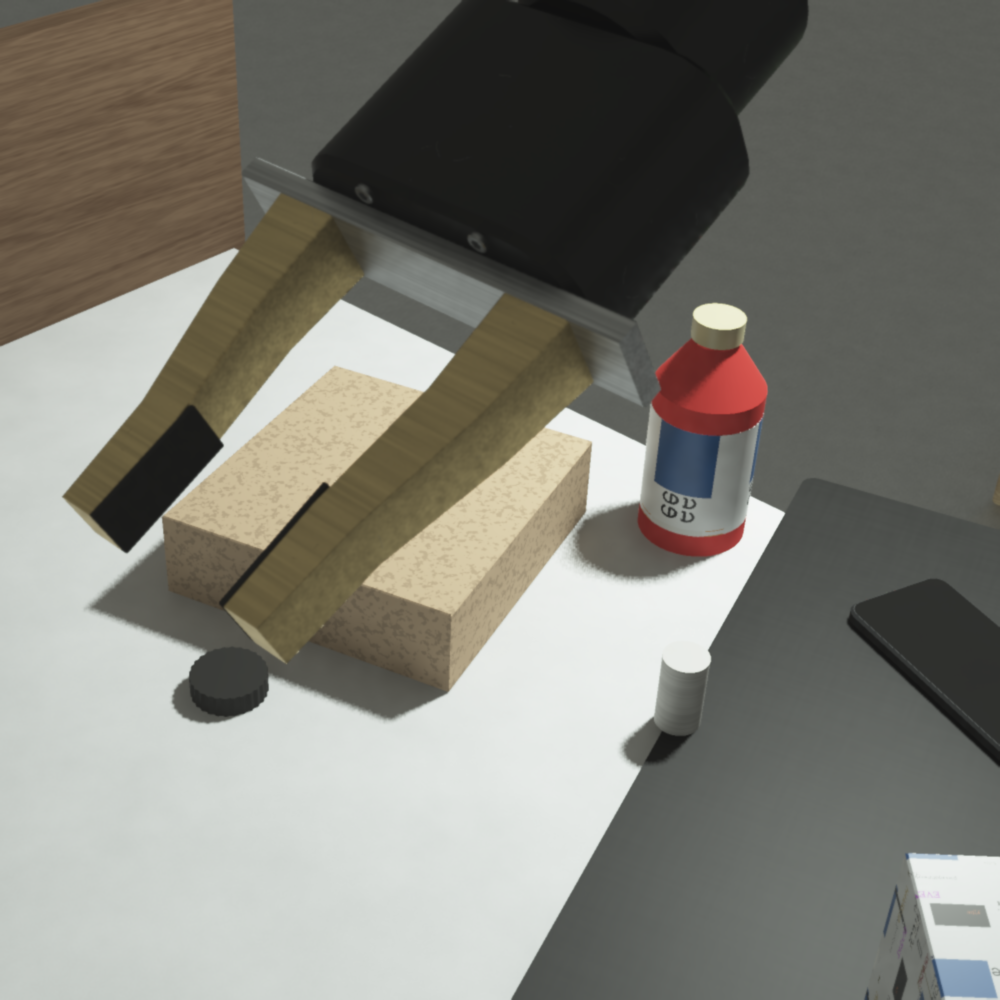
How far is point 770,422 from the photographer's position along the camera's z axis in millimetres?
2841

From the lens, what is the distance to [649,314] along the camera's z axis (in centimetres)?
314.4

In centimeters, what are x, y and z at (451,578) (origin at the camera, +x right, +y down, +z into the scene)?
(-2.6, 4.2, 84.9)

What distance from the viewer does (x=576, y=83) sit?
342mm

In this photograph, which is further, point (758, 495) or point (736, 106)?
point (758, 495)

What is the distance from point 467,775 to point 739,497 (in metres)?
0.254

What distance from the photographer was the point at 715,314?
907 mm

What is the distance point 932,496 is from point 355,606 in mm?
1991

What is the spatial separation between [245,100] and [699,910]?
11.429ft

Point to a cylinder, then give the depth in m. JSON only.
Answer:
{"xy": [681, 687], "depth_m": 0.813}

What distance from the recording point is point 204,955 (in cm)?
70.9

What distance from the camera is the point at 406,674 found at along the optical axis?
2.828 feet

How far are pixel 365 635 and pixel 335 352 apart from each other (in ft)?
1.096

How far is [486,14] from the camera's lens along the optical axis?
36.4cm

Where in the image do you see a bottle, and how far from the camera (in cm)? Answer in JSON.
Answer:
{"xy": [703, 439], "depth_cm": 91.5}

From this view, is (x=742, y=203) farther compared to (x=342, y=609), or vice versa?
(x=742, y=203)

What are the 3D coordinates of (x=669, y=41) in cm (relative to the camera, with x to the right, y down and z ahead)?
(3.7, -9.9, 34.6)

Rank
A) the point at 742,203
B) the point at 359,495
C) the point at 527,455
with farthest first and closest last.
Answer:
the point at 742,203, the point at 527,455, the point at 359,495

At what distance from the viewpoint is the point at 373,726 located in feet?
2.729
